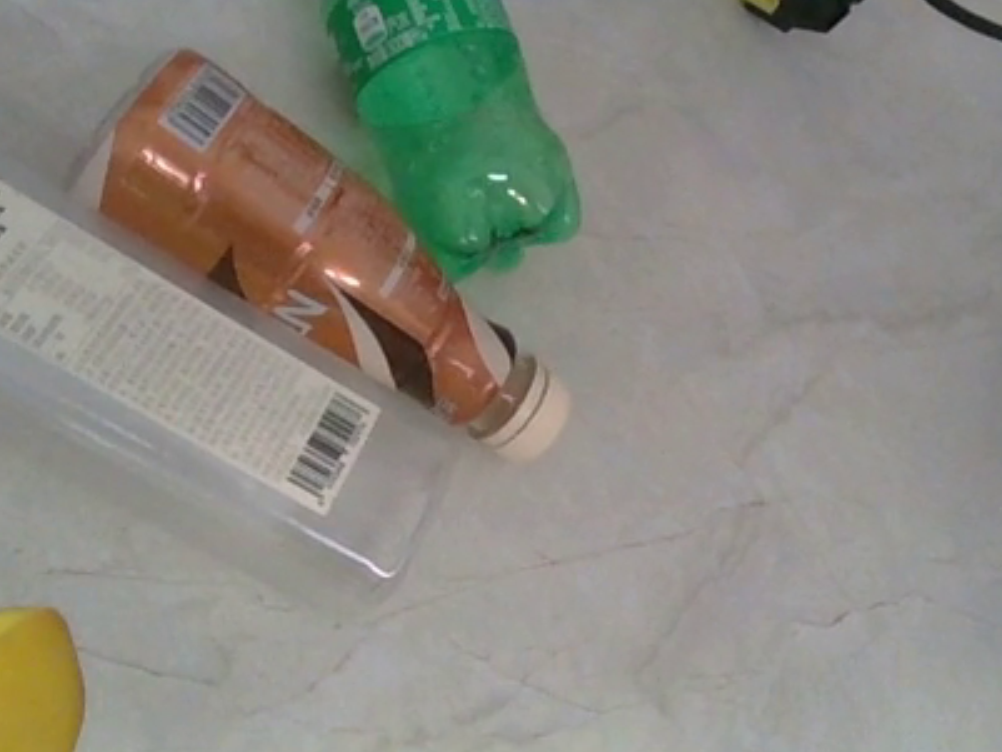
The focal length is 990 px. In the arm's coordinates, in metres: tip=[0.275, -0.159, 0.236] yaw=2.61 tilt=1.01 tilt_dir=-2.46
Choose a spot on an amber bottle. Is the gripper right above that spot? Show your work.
Amber bottle: pixel (298, 251)
Spot straight below the gripper: (160, 734)
Gap right in the picture ≈ 0.009 m
Gap up in the picture ≈ 0.121 m
Picture right, in the arm's axes = (cos(yaw), sin(yaw)) = (cos(2.61), sin(2.61)) = (-0.862, 0.507)
Picture up, in the arm's axes = (-sin(yaw), cos(yaw)) = (-0.507, -0.862)
Move = gap right · picture right + gap up · picture up = 0.009 · (-0.862, 0.507) + 0.121 · (-0.507, -0.862) = (-0.069, -0.100) m
Goal = tip + move = (0.275, -0.159) + (-0.069, -0.100) = (0.206, -0.259) m
Distance to move = √((-0.069)² + (-0.100)²) = 0.121 m
Lined up (within 0.02 m)? 0.121 ≥ 0.02, so no
